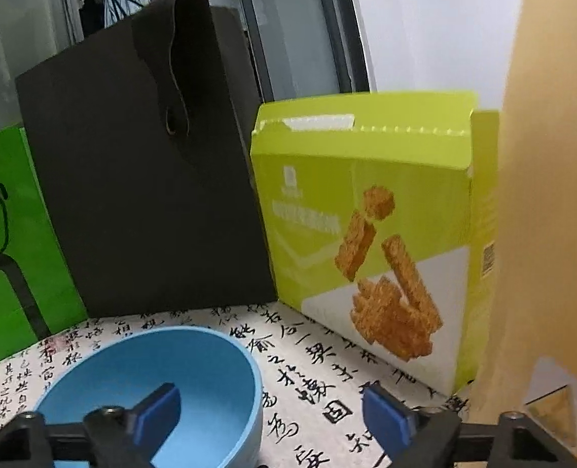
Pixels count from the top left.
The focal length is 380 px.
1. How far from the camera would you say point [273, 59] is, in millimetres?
Around 2203 mm.
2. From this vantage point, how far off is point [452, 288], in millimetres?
Around 207 mm.
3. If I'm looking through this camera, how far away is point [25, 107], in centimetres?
Around 35.2 cm.
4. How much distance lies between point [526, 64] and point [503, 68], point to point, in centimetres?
Around 238.9 cm.
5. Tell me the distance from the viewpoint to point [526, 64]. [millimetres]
Around 99 mm.
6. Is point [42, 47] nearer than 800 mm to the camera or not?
No.
